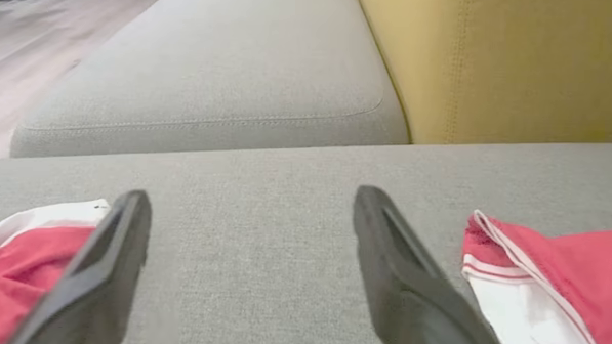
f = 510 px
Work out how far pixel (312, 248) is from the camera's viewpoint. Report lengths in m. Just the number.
0.332
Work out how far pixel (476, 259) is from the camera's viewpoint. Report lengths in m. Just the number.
0.304
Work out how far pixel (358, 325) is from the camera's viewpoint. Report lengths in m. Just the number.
0.276
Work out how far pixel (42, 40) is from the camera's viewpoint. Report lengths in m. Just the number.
2.483
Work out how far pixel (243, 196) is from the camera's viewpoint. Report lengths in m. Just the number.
0.394
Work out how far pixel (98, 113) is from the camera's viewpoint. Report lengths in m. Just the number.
0.666
